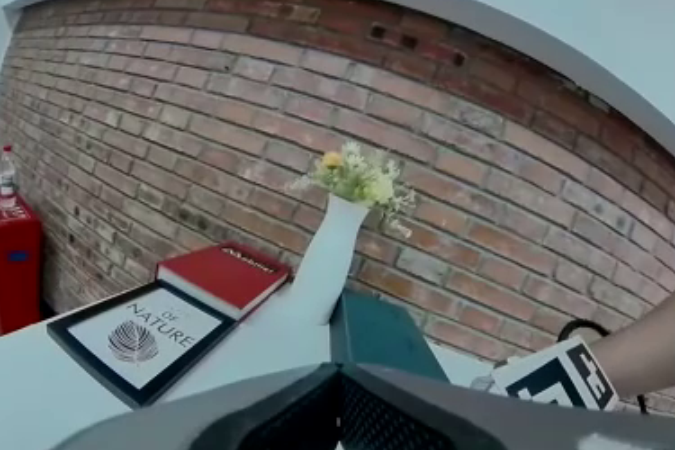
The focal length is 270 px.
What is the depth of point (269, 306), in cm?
49.3
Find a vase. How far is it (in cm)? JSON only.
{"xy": [321, 276], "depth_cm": 48.5}
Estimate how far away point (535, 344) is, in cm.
54.7
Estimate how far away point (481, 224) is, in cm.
54.9
